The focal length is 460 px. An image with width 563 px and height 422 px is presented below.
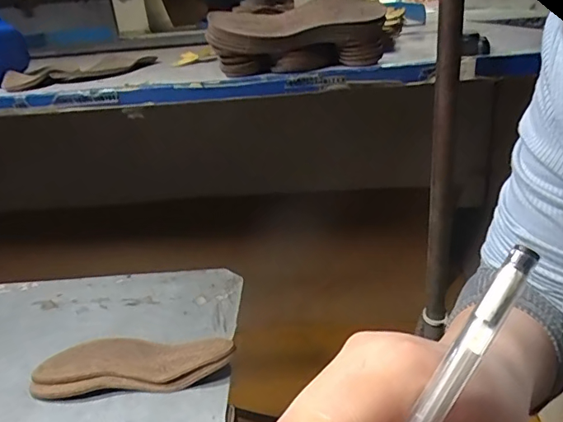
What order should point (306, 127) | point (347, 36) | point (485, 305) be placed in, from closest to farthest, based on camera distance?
point (485, 305), point (347, 36), point (306, 127)

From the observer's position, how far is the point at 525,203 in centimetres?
31.8

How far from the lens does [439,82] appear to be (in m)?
0.53

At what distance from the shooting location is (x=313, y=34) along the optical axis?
596 millimetres

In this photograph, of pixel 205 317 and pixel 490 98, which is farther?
pixel 490 98

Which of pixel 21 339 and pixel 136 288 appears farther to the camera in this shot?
pixel 136 288

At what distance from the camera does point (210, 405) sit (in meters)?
0.49

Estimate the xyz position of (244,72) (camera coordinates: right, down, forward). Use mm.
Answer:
(-51, -191, 633)

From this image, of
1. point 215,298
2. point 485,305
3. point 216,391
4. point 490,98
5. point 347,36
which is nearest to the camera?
point 485,305

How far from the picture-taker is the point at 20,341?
2.016 feet

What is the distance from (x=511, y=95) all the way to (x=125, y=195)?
1037 mm

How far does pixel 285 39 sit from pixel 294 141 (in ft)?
2.12

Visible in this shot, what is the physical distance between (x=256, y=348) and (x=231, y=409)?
86.8cm

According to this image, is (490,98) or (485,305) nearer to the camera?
(485,305)

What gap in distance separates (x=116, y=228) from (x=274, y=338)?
60.4 centimetres

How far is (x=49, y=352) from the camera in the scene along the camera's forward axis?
0.59 metres

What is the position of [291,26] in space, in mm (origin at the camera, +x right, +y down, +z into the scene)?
(14, -255, 639)

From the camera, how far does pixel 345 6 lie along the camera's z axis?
2.040 feet

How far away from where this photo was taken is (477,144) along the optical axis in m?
1.14

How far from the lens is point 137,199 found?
1.33 m

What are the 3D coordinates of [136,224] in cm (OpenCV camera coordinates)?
(-46.1, 4.3, 146.4)

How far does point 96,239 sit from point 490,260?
136.0 centimetres

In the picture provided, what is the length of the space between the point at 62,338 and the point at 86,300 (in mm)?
92
